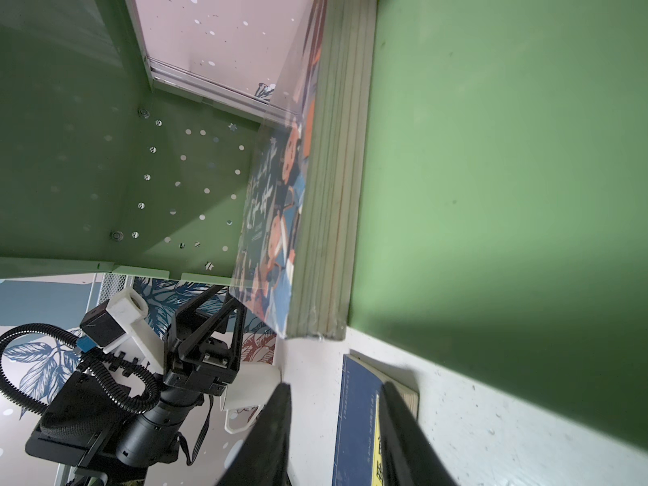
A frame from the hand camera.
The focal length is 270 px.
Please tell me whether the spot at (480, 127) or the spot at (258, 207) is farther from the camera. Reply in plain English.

Of the spot at (480, 127) and the spot at (258, 207), the one sitting further away is the spot at (258, 207).

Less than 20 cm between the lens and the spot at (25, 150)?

no

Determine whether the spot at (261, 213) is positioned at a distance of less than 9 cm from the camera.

no

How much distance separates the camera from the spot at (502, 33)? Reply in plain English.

The spot at (502, 33) sits 6.2 cm from the camera.

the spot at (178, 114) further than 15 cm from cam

yes

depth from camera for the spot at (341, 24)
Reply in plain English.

In this image, the depth of the spot at (341, 24) is roughly 11.8 cm.

